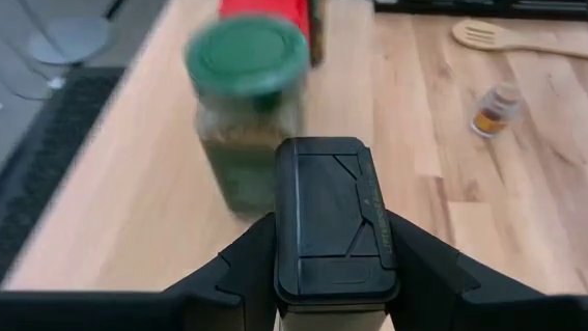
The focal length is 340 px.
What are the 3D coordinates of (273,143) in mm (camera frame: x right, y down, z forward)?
(-8, -9, 133)

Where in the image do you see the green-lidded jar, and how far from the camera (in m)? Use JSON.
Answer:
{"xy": [247, 108], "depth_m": 0.118}

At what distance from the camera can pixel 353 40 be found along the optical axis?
29.3cm

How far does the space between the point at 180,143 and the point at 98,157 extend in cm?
5.5

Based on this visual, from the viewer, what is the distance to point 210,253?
189 mm

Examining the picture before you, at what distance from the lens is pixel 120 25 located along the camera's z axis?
6.054 feet

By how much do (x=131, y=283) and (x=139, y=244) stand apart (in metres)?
0.022

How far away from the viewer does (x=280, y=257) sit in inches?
3.28

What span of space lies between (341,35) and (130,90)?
18.2 cm

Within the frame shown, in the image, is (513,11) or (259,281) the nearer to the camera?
(259,281)

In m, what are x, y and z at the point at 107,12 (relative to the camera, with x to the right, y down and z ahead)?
(-1.055, -0.862, 1.913)

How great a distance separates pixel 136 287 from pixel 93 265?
0.030 meters

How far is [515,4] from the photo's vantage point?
540 mm

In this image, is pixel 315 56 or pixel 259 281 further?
pixel 315 56

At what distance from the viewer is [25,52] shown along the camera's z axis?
1.727 metres

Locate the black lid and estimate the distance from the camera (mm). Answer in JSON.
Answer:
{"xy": [332, 218], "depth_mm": 91}

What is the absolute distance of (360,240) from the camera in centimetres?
8.6

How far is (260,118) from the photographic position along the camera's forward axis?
0.123 metres

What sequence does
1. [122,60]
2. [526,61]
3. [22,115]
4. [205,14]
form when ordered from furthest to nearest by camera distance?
[122,60] → [22,115] → [526,61] → [205,14]
